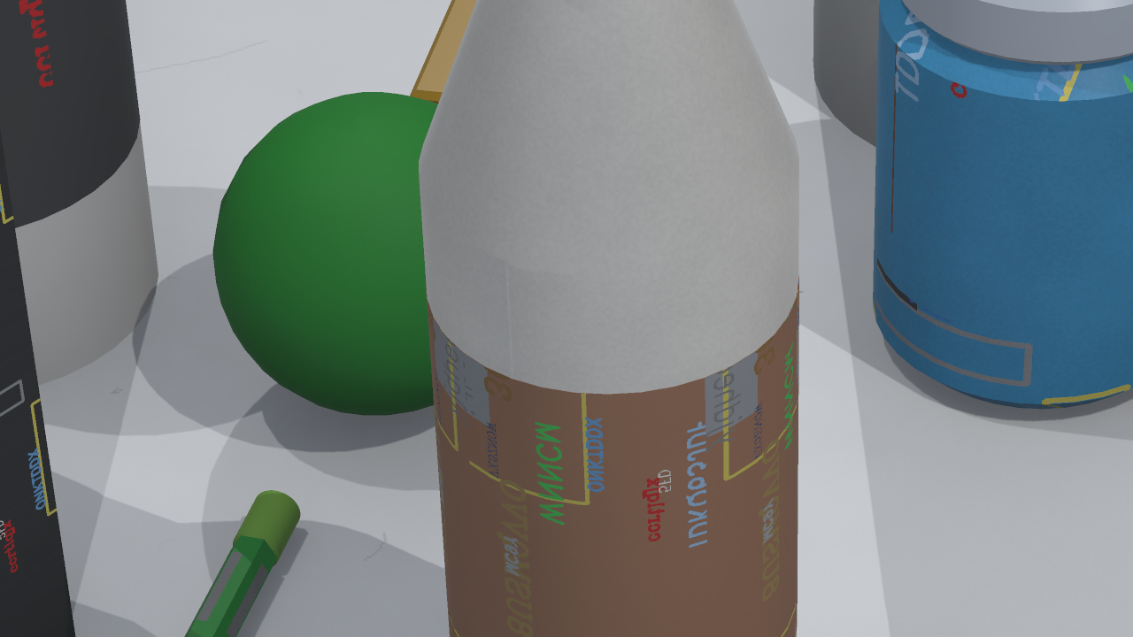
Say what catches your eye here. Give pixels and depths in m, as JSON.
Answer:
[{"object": "ball", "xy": [333, 254], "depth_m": 0.729}]

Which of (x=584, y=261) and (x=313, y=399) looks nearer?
(x=584, y=261)

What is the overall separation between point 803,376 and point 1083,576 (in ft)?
0.266

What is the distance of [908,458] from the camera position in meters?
0.755

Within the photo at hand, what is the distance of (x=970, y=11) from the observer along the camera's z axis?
2.335 ft

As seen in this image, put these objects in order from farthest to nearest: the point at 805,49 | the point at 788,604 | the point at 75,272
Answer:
the point at 805,49, the point at 75,272, the point at 788,604

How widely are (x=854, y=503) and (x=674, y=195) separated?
0.184m

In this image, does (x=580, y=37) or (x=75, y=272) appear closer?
(x=580, y=37)

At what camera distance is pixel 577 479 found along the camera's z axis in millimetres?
601

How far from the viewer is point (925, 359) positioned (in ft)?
2.508

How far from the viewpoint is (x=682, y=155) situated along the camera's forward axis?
573 millimetres

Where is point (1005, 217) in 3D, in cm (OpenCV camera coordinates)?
(8.4, -1.9, 73.2)

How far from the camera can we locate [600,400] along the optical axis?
59.1 centimetres

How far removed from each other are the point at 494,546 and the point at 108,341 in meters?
0.193

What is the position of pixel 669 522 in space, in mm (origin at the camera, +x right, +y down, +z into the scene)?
(16, 33, 607)

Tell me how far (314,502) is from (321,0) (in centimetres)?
18.3

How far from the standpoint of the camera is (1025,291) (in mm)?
741

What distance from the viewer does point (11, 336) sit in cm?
67.2
